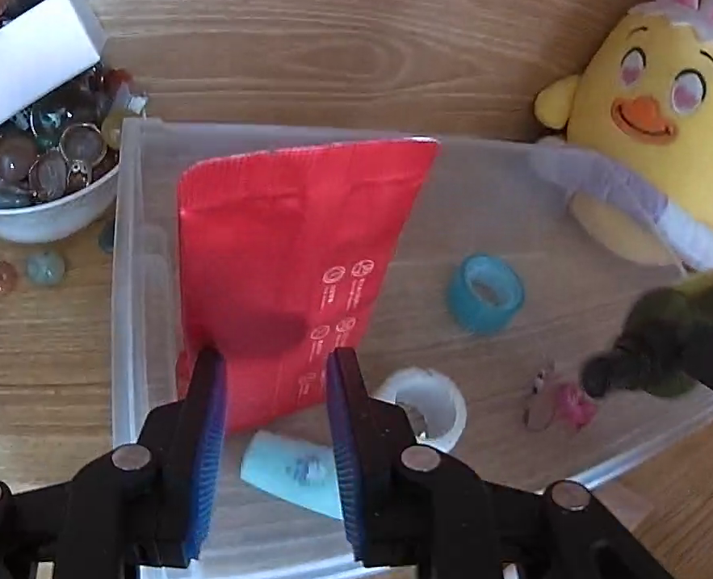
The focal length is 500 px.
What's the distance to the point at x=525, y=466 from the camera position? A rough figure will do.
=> 0.21m
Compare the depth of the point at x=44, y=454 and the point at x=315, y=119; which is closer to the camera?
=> the point at x=44, y=454
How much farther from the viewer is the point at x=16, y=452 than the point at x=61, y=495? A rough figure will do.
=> 0.08m
